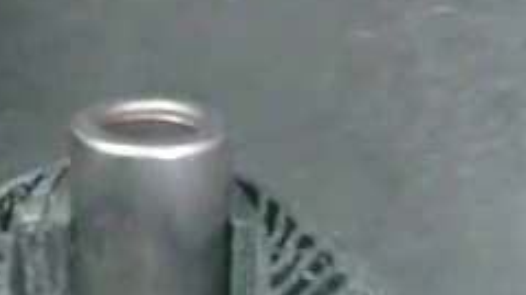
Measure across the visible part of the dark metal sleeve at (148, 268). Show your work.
Physical size ≈ 2.0 cm
Edges: (69, 268), (229, 268)
Size in the image = 229 - 69 = 160 px
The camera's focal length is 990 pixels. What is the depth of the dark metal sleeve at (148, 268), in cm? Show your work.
Depth = focal length * physical size / size in the image = 990 * 2.0 / 160 = 12.4 cm
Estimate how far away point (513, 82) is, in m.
0.190
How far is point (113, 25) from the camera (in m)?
0.196
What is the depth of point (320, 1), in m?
0.193
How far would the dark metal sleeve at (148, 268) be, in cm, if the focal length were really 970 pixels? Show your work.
Depth = focal length * physical size / size in the image = 970 * 2.0 / 160 = 12.1 cm
